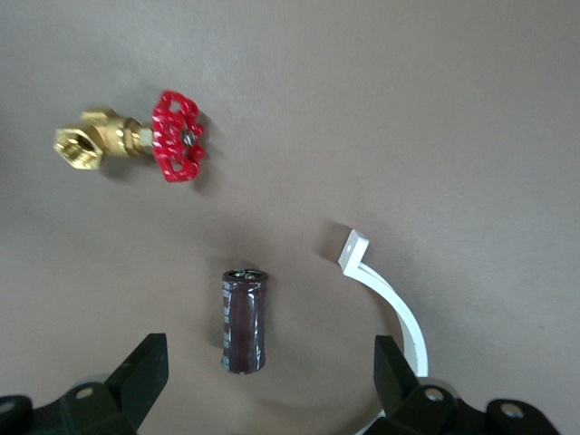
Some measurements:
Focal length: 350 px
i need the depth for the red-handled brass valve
Approximately 7.7 in

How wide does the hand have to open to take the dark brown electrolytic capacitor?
Approximately 1.0 in

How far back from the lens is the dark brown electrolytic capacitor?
Approximately 8.6 in

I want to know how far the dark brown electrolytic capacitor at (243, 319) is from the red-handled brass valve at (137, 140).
Approximately 4.8 in

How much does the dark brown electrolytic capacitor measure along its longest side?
Approximately 2.6 in

